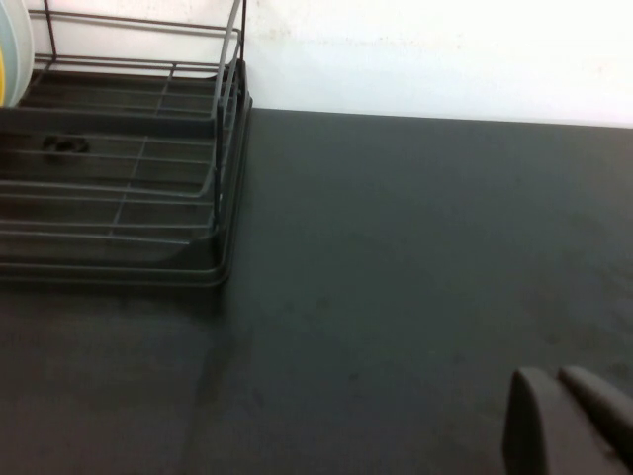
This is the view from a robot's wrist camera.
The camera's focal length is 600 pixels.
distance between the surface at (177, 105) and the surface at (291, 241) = 8.6 inches
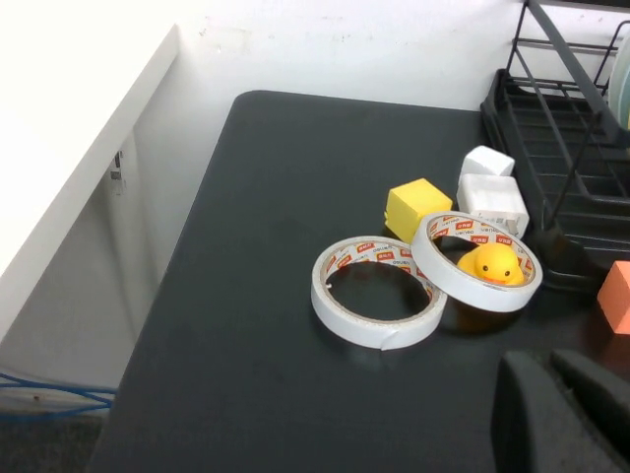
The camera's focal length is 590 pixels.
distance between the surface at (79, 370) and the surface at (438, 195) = 28.8 inches
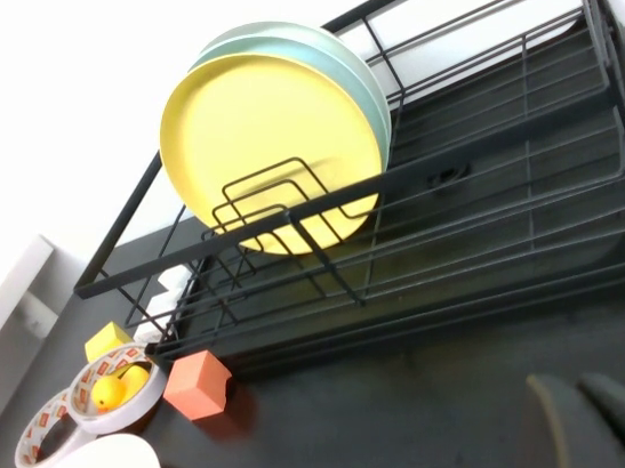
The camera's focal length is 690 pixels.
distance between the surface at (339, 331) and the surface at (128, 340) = 10.3 inches
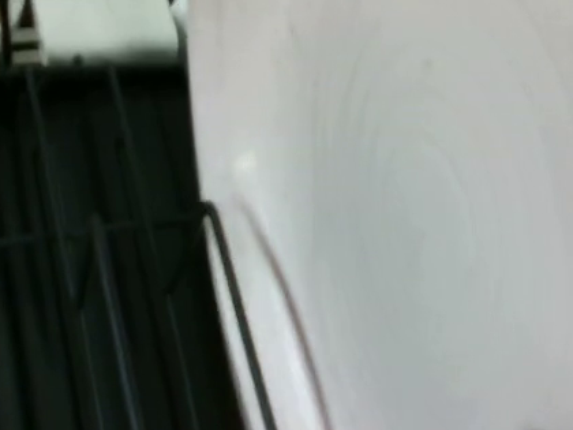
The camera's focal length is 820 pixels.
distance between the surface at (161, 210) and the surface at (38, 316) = 2.3 inches
